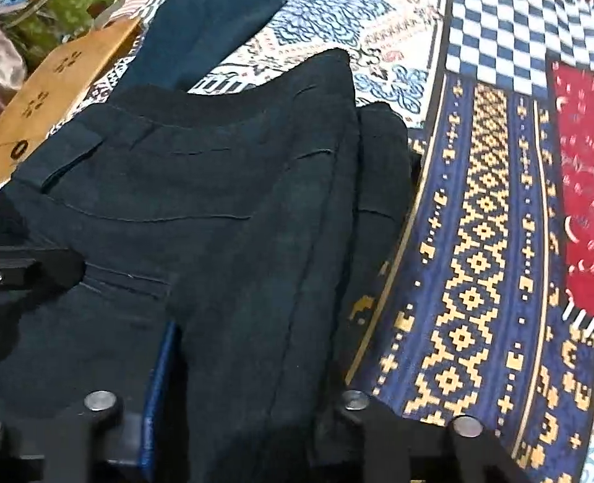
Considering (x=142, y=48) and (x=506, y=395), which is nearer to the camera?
(x=506, y=395)

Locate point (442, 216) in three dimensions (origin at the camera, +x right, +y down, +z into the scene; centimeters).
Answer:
(7.1, -1.2, 17.6)

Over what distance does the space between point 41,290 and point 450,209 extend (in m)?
0.197

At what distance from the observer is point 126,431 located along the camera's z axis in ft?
0.208

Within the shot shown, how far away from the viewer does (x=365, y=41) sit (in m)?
0.267

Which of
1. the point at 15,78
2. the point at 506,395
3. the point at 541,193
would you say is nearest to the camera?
the point at 506,395

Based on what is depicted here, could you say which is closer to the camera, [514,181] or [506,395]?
[506,395]

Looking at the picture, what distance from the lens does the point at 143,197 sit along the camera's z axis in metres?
0.166

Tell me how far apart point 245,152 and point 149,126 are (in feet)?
0.212

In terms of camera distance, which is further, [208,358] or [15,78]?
[15,78]

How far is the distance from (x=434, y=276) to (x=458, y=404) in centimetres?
5.5

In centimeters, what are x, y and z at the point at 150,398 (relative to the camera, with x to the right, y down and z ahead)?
(-3.0, 3.4, 7.2)

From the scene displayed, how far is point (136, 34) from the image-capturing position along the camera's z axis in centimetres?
66.5

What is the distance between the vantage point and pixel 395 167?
0.151m

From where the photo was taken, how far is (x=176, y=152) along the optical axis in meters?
0.178

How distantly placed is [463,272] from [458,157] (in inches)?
3.07

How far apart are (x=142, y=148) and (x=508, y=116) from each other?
0.769 ft

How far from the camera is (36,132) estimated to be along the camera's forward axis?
0.539 metres

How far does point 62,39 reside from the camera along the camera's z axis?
123.1 cm

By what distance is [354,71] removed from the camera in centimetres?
25.3

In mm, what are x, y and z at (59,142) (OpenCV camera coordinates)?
(-138, -60, 189)

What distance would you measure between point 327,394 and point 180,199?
11.3 centimetres

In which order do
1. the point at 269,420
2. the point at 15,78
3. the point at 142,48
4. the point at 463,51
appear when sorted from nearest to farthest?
1. the point at 269,420
2. the point at 463,51
3. the point at 142,48
4. the point at 15,78
